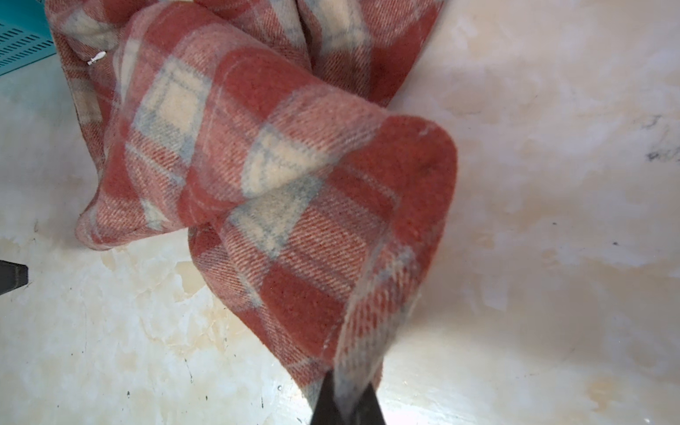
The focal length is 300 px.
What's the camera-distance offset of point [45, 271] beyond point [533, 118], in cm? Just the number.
17.8
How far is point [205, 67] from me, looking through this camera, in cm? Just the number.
14.2
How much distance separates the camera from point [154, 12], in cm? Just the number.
16.7
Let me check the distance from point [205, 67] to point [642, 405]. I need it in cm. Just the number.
24.0
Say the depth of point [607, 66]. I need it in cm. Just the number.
14.4
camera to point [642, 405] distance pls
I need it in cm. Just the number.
12.2
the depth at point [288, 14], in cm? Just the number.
18.1
